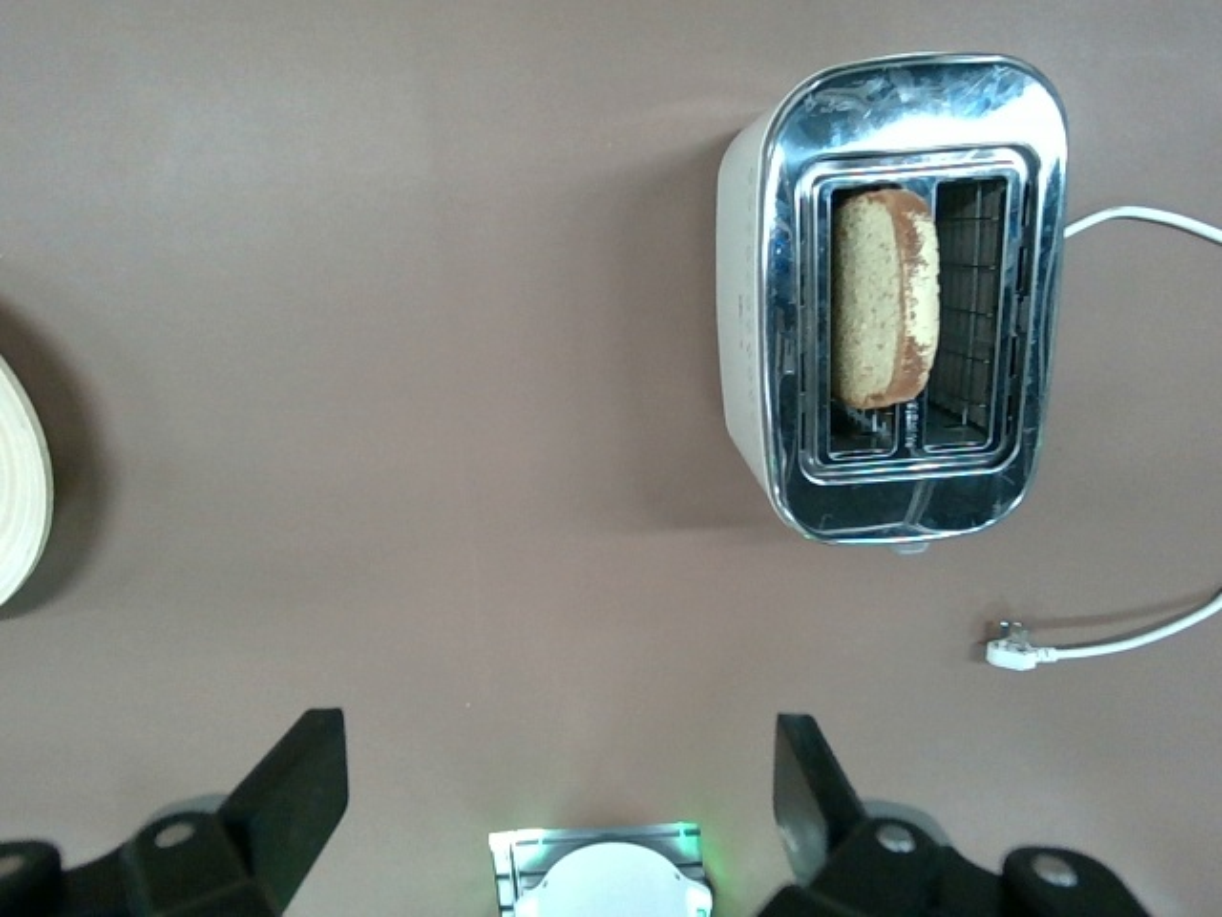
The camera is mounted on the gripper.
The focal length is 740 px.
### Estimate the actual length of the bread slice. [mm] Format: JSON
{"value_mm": 103}

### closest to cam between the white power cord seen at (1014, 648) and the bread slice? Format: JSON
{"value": "bread slice"}

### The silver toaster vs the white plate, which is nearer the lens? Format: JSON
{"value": "silver toaster"}

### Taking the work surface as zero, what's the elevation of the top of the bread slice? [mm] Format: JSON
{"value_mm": 222}

